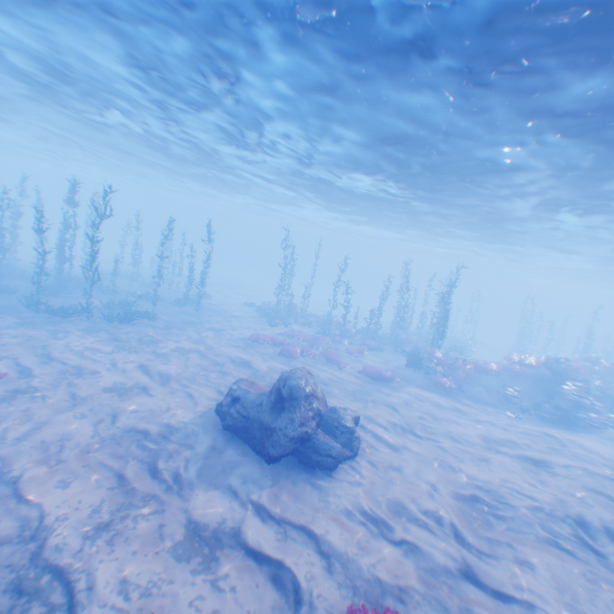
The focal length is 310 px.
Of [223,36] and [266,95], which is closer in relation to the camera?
[223,36]

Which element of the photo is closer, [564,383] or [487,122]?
[487,122]

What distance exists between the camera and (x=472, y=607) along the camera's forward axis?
633cm

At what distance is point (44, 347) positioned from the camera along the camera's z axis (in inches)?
554

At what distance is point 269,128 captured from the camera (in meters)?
16.8

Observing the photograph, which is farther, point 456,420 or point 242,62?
point 456,420

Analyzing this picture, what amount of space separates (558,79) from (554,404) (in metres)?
17.2

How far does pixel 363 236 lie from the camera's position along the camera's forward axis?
60213 millimetres

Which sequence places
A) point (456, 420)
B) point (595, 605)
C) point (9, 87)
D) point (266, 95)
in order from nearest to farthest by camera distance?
1. point (595, 605)
2. point (266, 95)
3. point (456, 420)
4. point (9, 87)

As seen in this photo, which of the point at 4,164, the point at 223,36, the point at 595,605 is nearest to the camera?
the point at 595,605

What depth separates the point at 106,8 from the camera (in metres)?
9.88

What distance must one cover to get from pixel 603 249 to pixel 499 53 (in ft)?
93.1

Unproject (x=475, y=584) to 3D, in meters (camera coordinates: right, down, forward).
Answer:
(3.68, 6.07, 6.81)

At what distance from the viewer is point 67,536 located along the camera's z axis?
20.6 ft

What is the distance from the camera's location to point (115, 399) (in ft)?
37.1

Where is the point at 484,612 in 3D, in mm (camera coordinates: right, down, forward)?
(3564, 6152, 6263)

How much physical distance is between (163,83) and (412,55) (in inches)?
443

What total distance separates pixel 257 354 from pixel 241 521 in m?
12.1

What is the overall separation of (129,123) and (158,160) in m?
10.6

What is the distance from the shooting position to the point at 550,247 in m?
31.4

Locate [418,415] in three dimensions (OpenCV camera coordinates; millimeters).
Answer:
(5427, 5289, 15093)

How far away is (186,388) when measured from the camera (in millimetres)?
13208

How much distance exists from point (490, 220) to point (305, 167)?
52.5 feet
